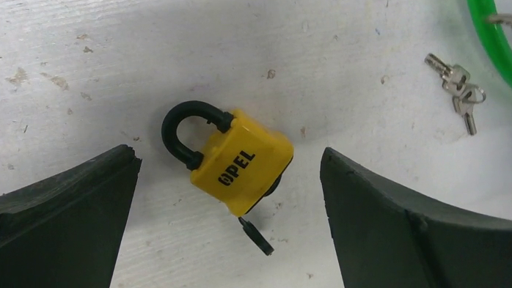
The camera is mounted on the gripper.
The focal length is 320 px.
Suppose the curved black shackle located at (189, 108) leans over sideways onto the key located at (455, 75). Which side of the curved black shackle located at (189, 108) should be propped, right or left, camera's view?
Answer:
Right
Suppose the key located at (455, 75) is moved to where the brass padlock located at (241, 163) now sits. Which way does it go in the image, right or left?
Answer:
Left
